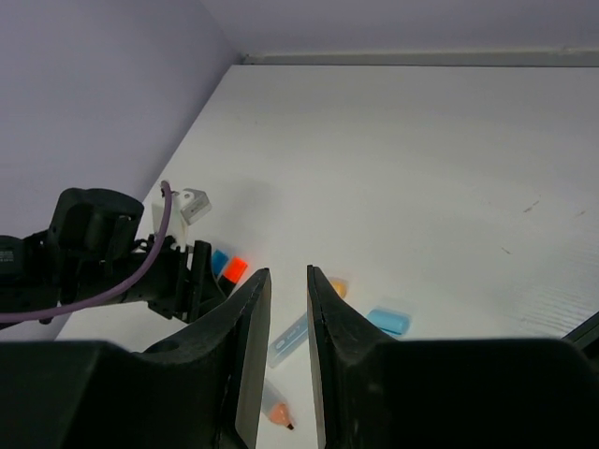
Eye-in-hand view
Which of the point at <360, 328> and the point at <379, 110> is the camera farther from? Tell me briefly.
The point at <379, 110>, by depth.

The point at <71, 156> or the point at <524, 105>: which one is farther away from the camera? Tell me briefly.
That's the point at <71, 156>.

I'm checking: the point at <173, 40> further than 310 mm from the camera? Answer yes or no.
Yes

